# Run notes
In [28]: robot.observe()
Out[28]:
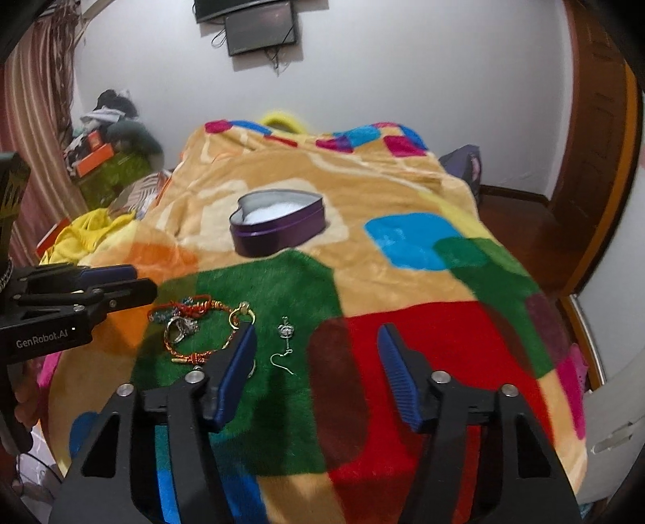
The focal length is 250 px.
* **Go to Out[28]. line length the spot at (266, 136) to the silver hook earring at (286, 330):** 639 mm
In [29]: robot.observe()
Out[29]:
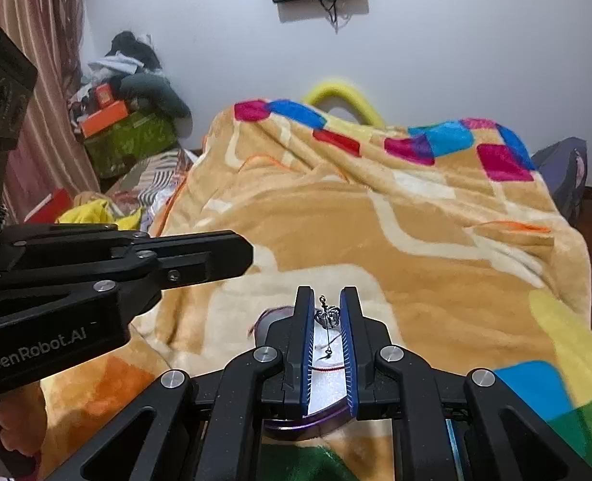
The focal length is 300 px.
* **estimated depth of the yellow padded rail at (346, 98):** 1215 mm
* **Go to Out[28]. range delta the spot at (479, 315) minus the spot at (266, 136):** -485 mm
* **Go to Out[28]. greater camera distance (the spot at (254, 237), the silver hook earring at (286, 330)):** the spot at (254, 237)
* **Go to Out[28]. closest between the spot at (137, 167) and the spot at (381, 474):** the spot at (381, 474)
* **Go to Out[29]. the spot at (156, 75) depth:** 1350 mm
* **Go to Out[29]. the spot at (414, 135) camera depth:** 626 mm
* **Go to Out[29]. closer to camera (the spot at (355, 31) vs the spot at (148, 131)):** the spot at (355, 31)
